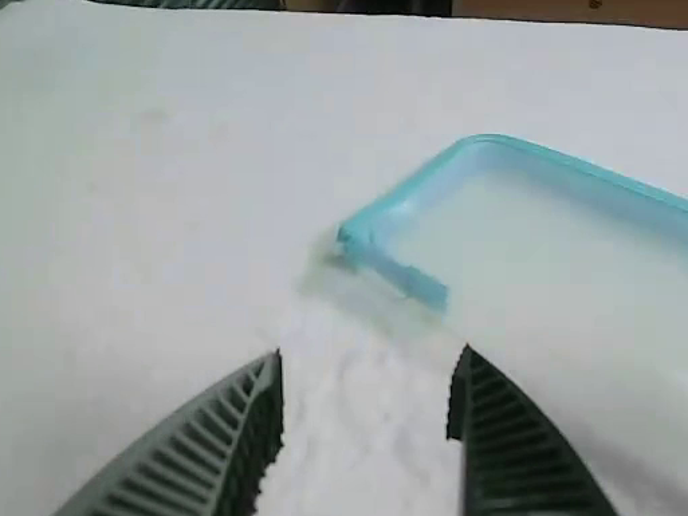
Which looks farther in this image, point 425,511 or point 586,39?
point 586,39

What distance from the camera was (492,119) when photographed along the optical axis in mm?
372

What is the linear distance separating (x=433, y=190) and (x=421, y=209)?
1.3 centimetres

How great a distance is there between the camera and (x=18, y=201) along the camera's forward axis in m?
0.378

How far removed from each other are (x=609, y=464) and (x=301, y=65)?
0.328 metres

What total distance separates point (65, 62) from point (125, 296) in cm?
27.3

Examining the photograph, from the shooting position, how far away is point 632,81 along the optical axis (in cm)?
38.1

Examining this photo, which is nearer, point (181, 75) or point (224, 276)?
point (224, 276)

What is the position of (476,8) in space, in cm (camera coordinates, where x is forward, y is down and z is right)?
(135.5, -55.4, 29.4)

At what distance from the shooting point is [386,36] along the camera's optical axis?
0.456 meters

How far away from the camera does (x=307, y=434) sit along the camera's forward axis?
0.259 m

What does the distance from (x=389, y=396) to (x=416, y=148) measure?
0.159 m

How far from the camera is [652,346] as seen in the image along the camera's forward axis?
0.265m

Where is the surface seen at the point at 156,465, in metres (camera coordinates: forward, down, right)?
(0.095, 0.033, -0.029)

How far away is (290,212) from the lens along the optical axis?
341 mm

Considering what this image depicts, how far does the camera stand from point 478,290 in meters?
0.294

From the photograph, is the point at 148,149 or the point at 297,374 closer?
the point at 297,374

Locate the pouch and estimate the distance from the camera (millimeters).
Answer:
[581,268], 294 millimeters

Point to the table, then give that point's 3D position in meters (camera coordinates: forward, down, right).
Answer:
[126, 188], at (0.373, -0.044, -0.136)
